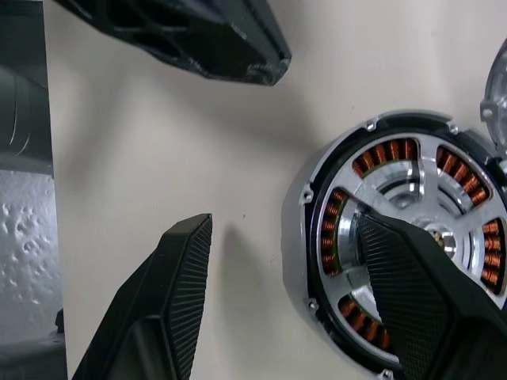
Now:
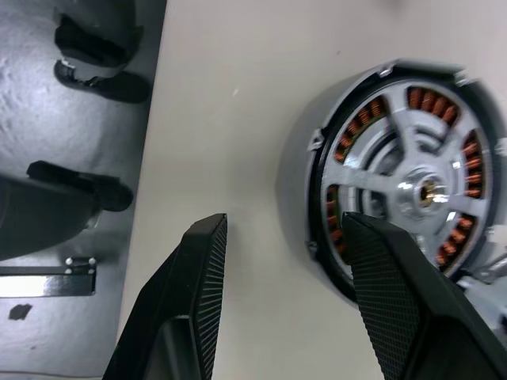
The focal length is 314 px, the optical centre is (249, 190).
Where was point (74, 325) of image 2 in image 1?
out of view
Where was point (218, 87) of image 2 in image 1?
hidden
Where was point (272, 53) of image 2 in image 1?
[233, 202]
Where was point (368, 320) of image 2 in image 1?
on the gripper
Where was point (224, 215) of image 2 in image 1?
on the gripper
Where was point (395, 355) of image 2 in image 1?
on the gripper
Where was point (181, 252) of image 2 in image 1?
on the gripper
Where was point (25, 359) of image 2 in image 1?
out of view
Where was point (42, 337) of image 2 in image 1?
out of view
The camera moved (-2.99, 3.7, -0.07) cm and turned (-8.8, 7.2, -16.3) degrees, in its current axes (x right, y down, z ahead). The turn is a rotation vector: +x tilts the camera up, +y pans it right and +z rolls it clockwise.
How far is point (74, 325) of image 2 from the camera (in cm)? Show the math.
In image 1: out of view, so can't triangulate
Estimated depth ~ 70.9 cm
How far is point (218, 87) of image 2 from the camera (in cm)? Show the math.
In image 1: hidden, so can't triangulate
Estimated depth ~ 12.1 cm
